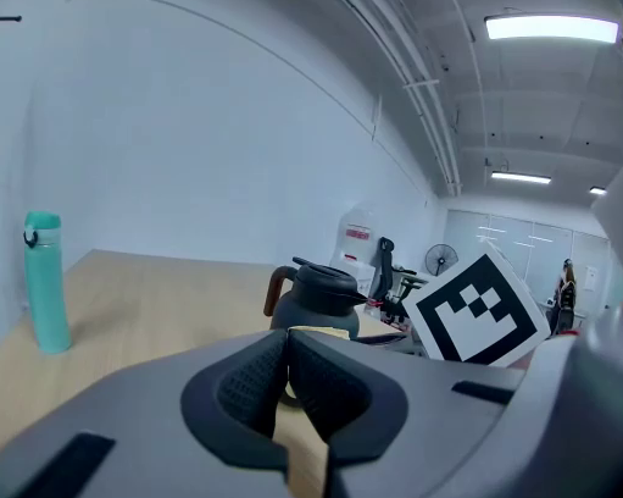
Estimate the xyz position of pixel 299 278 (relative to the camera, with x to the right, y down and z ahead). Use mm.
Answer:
(-18, 46, 279)

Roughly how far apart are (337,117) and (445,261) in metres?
4.214

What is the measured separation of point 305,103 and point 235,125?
636 mm

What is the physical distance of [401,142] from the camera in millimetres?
2368

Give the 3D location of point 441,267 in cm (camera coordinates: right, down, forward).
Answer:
(315.4, 47.5, 405.1)

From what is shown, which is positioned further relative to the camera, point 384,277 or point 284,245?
point 384,277

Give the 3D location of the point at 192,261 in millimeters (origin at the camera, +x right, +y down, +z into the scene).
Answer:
(-620, 73, 844)

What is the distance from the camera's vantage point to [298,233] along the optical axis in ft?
4.575

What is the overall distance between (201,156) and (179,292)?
2.412 feet

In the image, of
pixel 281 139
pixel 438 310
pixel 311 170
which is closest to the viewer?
pixel 438 310

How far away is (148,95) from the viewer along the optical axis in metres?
0.533

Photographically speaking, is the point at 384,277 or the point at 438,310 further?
the point at 384,277

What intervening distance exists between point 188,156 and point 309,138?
89.2cm

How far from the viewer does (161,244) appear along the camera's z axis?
2.532 feet

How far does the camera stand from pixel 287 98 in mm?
1080

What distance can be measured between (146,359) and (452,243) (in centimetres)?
533.7

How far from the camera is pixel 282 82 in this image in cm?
102.2

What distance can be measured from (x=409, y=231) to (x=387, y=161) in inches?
54.18

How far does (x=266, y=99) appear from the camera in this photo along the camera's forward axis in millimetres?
983

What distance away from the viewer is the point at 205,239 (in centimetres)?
93.3

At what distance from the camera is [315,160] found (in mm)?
1366

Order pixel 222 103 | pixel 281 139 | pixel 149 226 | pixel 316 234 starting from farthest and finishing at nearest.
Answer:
pixel 316 234
pixel 281 139
pixel 222 103
pixel 149 226

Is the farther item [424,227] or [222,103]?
[424,227]
